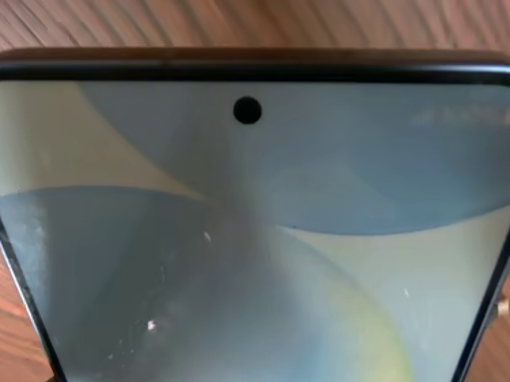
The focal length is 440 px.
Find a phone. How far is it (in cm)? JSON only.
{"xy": [260, 204], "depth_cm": 6.0}
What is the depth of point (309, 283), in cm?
6.8
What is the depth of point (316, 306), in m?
0.070
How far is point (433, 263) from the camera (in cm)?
6.5
